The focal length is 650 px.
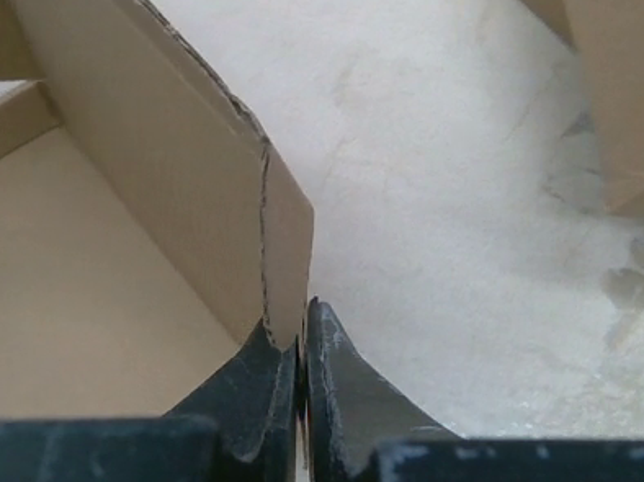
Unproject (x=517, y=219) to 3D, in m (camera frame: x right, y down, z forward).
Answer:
(0.087, -0.010, 0.288)

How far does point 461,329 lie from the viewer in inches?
10.65

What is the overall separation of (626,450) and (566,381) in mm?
246

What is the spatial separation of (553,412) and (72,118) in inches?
9.34

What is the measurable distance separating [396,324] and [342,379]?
180 millimetres

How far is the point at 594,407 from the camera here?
257 millimetres

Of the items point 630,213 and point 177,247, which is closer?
point 630,213

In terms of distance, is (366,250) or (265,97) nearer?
(366,250)

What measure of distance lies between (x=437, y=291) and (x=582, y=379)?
0.221 ft

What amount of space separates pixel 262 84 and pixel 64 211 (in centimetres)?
11.4

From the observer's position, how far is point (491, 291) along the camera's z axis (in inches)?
10.87

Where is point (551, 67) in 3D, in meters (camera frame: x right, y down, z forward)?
(0.113, -0.085, 0.318)

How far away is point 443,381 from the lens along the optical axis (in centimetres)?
26.3

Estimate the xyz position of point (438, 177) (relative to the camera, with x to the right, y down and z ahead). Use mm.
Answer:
(54, -29, 298)

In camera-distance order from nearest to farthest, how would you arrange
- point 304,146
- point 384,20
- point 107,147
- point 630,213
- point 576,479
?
point 576,479 < point 630,213 < point 107,147 < point 304,146 < point 384,20

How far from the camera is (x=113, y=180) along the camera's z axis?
29.0cm

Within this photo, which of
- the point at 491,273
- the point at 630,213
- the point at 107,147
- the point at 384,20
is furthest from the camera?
the point at 384,20

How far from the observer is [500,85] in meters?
0.32

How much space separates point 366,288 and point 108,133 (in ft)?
0.40

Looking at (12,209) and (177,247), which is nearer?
(177,247)

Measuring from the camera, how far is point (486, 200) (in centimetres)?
29.2

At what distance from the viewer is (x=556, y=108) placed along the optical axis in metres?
0.31

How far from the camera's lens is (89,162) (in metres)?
0.30
